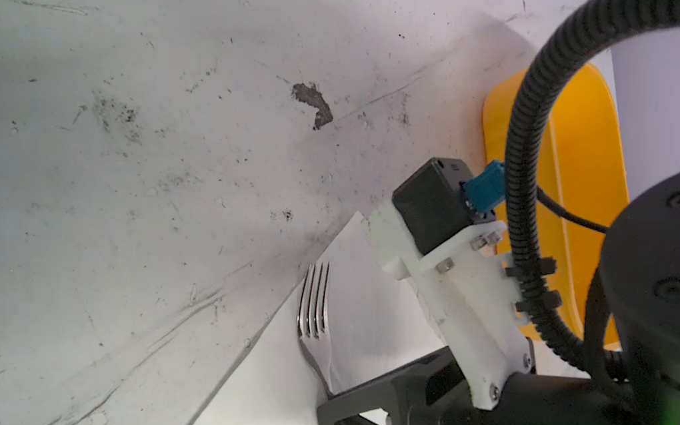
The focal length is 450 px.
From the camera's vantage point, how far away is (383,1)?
360mm

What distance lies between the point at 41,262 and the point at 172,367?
0.068 meters

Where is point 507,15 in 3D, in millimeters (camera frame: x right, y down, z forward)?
(173, -187, 499)

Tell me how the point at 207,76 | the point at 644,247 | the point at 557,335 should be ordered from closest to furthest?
the point at 644,247, the point at 557,335, the point at 207,76

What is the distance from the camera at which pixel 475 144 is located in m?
0.412

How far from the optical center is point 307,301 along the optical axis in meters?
0.257

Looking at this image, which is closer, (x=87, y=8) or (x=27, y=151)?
(x=27, y=151)

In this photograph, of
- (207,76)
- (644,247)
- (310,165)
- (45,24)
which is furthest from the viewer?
(310,165)

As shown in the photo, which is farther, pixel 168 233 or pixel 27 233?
pixel 168 233

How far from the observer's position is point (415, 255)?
18.5cm

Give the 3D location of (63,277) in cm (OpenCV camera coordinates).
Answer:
(-11.4, 2.5, 17.9)

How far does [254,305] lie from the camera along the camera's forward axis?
0.234 metres

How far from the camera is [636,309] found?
0.306 ft

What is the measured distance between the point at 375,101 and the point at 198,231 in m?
0.166

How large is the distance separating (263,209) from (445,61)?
0.234 metres

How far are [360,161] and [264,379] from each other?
14.9 cm

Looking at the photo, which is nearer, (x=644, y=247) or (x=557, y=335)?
(x=644, y=247)

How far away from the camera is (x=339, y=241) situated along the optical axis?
0.282 metres

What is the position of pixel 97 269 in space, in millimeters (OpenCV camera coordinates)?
(-104, 23, 188)

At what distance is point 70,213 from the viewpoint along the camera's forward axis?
0.187m

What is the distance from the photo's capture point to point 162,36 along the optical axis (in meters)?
0.233

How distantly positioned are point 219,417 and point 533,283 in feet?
0.502

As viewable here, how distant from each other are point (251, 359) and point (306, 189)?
0.099 metres
